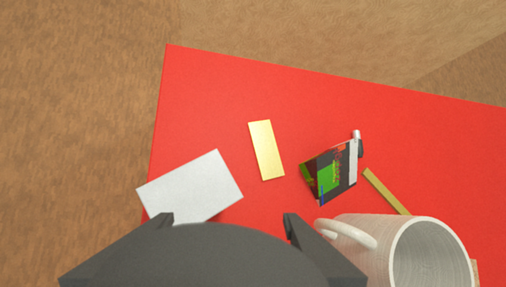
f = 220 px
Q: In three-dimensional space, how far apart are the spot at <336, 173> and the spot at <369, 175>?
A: 64 mm
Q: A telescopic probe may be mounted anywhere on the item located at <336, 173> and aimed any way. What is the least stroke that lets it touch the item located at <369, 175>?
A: 13 mm
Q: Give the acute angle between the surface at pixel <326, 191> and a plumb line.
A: 54°
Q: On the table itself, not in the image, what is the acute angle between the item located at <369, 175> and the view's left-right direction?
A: 45°
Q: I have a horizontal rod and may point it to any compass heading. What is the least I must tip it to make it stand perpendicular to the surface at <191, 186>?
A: 90°
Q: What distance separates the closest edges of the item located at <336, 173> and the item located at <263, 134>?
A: 24 mm
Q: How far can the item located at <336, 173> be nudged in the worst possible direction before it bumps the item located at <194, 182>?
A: 97 mm
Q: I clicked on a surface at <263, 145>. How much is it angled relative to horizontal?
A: 0°
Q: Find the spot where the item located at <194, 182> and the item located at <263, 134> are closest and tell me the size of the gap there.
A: 45 mm
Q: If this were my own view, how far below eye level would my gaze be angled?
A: 69°
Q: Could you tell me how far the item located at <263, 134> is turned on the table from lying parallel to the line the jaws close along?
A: 75°
